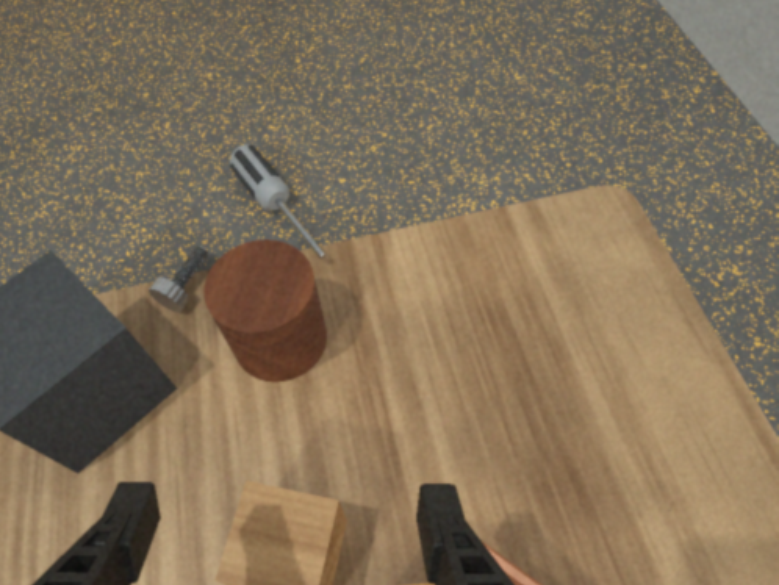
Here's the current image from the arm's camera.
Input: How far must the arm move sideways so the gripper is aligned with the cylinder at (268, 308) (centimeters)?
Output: left by 1.4 centimeters
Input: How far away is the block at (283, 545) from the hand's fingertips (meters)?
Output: 0.054 meters
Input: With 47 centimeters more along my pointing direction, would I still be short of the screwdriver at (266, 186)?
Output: nope
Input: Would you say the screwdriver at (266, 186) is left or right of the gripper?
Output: left
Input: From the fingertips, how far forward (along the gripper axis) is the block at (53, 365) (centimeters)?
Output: 7.5 centimeters
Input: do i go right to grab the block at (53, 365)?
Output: nope
